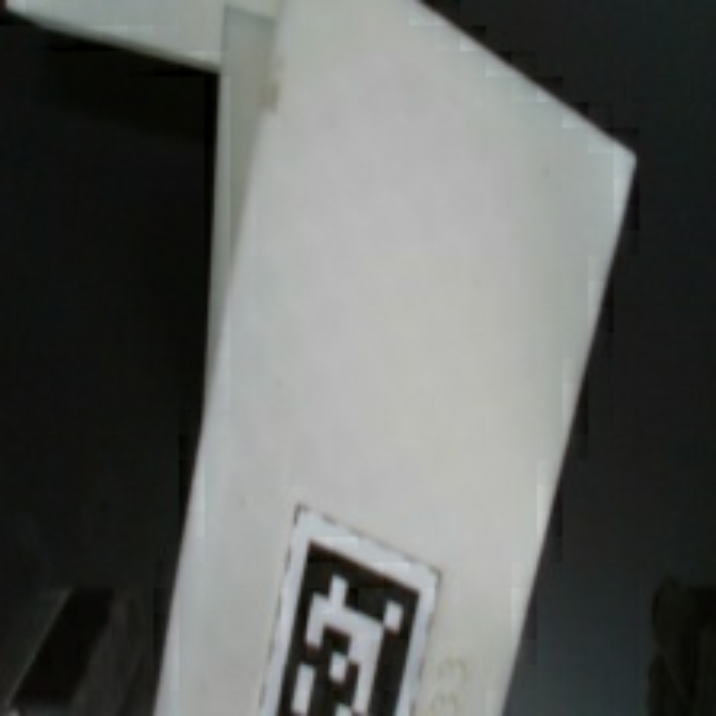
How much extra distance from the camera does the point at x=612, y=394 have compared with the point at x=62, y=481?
3.7 centimeters.

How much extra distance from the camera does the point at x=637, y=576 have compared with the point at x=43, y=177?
7.0 centimeters.

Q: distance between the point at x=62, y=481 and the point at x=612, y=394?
27.9 centimeters.

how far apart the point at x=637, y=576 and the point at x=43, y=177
32.6 centimeters.

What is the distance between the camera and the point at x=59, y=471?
23.6 centimeters.

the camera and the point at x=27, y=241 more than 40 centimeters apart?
No.

